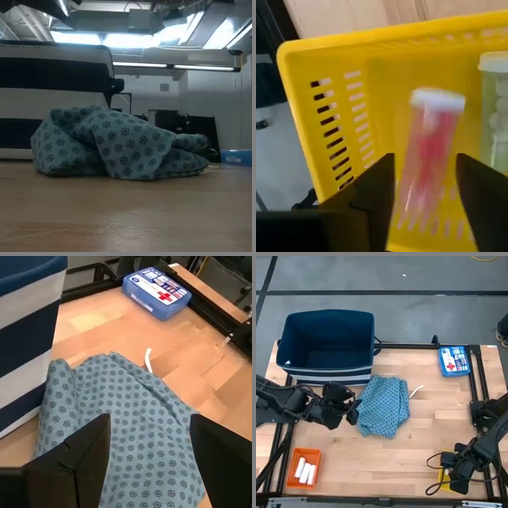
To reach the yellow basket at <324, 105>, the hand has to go left.
